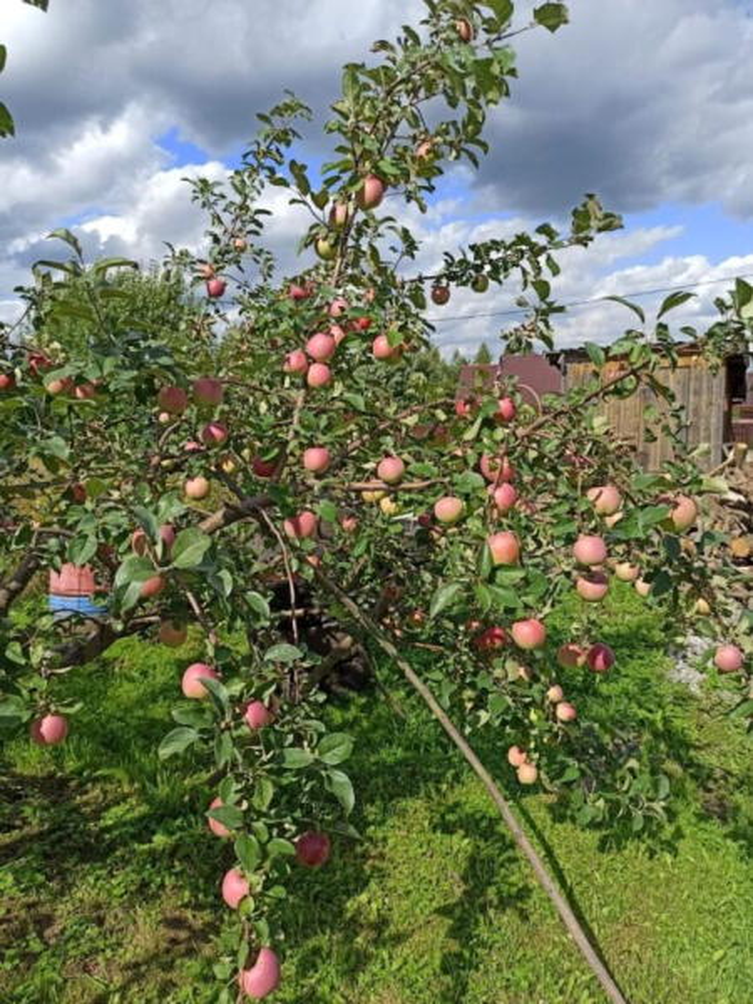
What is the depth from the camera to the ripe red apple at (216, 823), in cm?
118.2
